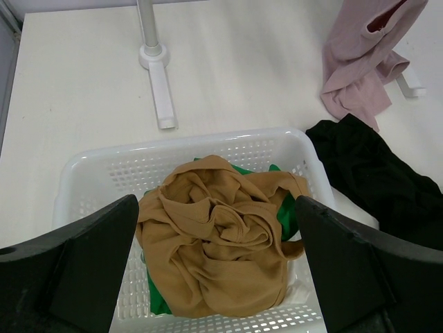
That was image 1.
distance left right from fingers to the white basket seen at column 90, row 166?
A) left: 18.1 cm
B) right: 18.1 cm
A) left: 18.1 cm
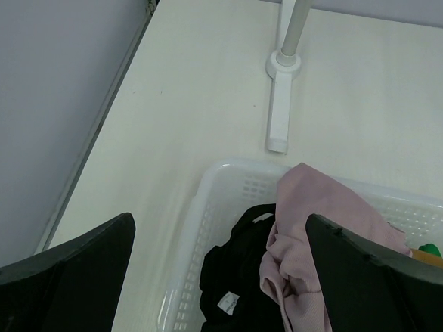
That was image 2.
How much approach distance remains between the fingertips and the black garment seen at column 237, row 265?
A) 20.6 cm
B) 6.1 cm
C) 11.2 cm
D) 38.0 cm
B) 6.1 cm
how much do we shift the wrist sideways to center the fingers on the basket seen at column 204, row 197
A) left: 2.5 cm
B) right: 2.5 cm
A) left: 2.5 cm
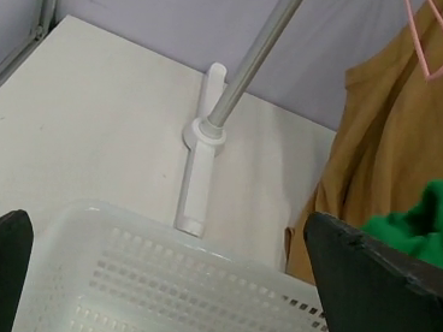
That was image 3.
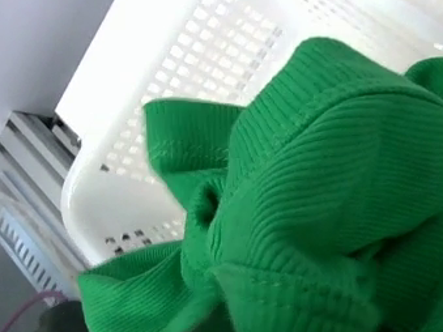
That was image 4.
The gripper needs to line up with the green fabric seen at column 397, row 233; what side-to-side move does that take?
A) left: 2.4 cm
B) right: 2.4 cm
B) right: 2.4 cm
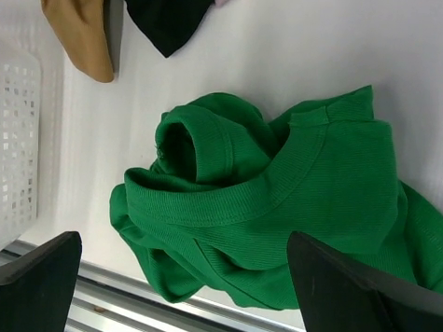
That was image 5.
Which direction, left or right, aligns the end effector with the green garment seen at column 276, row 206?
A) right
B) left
A) right
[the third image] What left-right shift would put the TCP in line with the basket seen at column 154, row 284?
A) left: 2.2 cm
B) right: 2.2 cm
A) left: 2.2 cm
